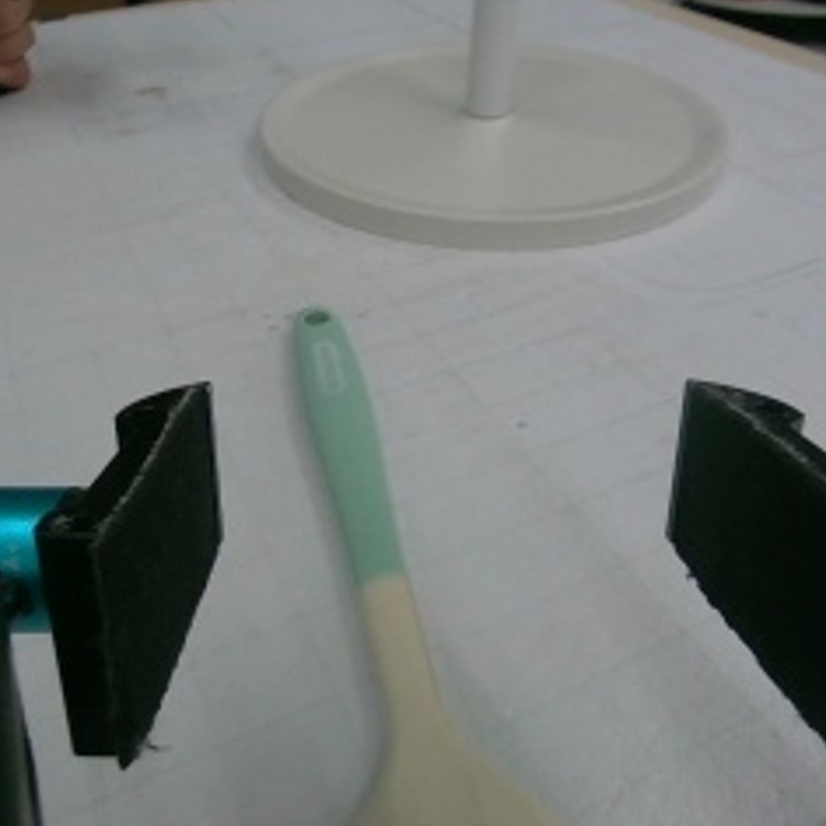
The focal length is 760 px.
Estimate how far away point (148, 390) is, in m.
0.224
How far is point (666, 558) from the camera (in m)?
0.174
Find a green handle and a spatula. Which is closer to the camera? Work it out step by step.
Green handle: pixel (334, 390), depth ≈ 22.0 cm
Spatula: pixel (435, 785), depth ≈ 13.6 cm
Depths: 13.6 < 22.0
Closer to the camera: spatula
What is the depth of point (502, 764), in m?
0.140
